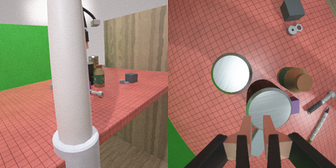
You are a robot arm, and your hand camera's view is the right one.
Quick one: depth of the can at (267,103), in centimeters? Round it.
17 centimeters.
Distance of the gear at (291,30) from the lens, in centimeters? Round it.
24 centimeters.
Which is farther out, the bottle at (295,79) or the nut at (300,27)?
The nut.
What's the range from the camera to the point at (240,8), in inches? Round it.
10 inches.
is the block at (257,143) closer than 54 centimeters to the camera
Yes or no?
Yes.
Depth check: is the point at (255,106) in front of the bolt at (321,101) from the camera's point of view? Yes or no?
Yes.
